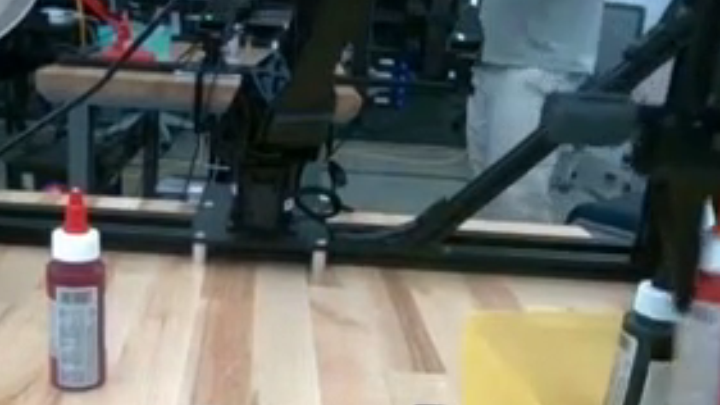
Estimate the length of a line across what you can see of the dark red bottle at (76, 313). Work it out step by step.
Actual size ≈ 11.8 cm
Endpoints: (76, 190), (76, 388)
Apparent size = 388 − 190 = 198 px
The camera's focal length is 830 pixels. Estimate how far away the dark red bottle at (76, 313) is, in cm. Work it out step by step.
Distance from the camera = focal length × actual size ÷ apparent size = 830 × 11.8 ÷ 198 = 49.5 cm
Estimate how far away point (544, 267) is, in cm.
77.6
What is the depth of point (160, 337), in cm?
58.9
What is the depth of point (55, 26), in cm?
219.8
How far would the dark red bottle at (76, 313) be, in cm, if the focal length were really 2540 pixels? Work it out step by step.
Distance from the camera = focal length × actual size ÷ apparent size = 2540 × 11.8 ÷ 198 = 151.4 cm
